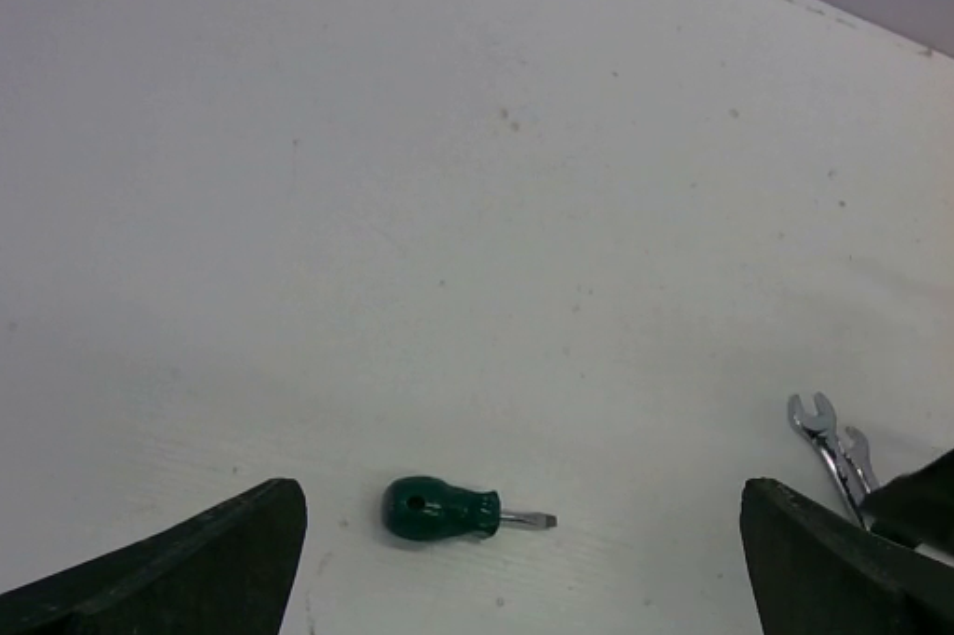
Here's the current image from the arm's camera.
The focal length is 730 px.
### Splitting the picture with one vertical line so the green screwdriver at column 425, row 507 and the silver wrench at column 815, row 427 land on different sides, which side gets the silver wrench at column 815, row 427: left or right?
right

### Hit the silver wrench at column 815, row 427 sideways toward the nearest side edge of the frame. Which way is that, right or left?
right

